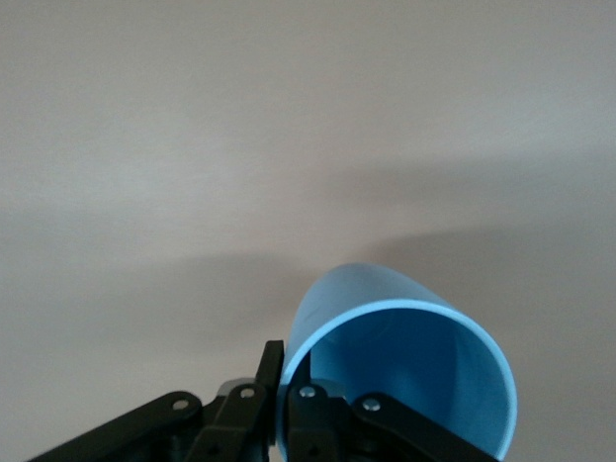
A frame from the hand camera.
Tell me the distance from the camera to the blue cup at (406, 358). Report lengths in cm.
20
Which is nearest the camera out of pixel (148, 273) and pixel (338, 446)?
pixel (338, 446)
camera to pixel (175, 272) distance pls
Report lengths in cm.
30
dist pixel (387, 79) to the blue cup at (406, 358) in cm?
19
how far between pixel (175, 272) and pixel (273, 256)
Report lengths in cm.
8
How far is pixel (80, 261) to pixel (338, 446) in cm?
28
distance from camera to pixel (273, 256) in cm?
30
